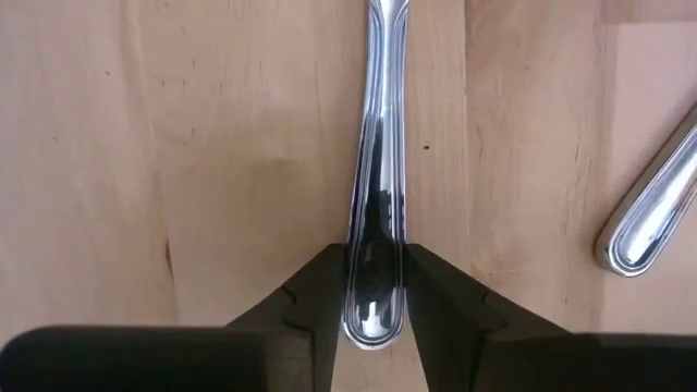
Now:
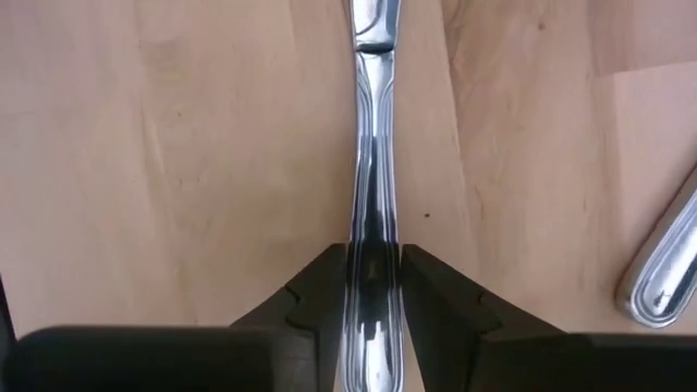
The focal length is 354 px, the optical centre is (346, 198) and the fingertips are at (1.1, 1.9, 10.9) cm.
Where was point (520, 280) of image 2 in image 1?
[509, 225]
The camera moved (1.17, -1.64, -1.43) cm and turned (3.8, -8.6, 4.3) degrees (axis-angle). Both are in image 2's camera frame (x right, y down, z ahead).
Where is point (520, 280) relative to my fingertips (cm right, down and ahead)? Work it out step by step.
In image 1: (509, 225)
Lens distortion: small
Corrected for the turn = (509, 225) rotated by (-3.8, 8.6, -4.3) degrees = (583, 237)
Parallax in x = 583 − 520 = 63 px
Pixels from centre = 583 − 346 = 237 px
Depth = (focal length × move right − pixels from centre × move ahead) / parallax = (354 × 1.17 − 237 × (-1.43)) / 63 = (414.18 − (-338.91)) / 63 = 753.09 / 63 = 12.0 cm
Right of the camera = (x − centre x) × depth / focal length = (520 − 346) × 12.0 / 354 = 5.9 cm
Down from the camera = (y − centre y) × depth / focal length = (280 − 198) × 12.0 / 354 = 2.8 cm
Offset = (right, down, depth) − fingertips = (5.9, 2.8, 12.0) − (1.1, 1.9, 10.9) = (4.8, 0.9, 1.1) cm
Would the fingertips close on that exact spot? maybe
